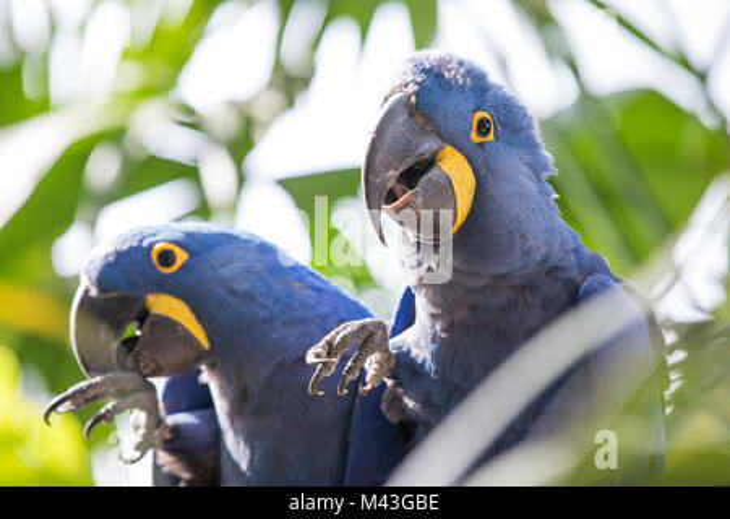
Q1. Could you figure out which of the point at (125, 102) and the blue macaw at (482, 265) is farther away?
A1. The point at (125, 102).

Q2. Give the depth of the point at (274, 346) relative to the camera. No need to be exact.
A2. Roughly 99 cm.

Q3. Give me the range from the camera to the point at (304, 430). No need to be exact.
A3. Roughly 98 cm.

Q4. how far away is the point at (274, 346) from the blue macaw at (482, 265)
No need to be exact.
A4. Roughly 22 cm.

